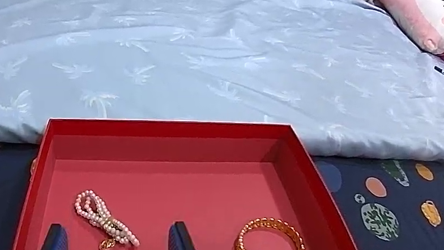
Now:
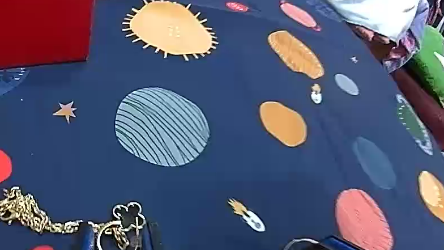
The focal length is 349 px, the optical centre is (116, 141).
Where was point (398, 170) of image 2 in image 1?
out of view
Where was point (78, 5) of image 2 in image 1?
out of view
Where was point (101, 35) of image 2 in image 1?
out of view
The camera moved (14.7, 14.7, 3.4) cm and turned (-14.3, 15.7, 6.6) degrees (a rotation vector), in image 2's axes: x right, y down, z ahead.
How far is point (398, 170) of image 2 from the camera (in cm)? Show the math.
In image 1: out of view, so can't triangulate
Estimated depth: about 18.8 cm
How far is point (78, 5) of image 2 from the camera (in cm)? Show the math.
In image 1: out of view, so can't triangulate
Estimated depth: about 17.0 cm
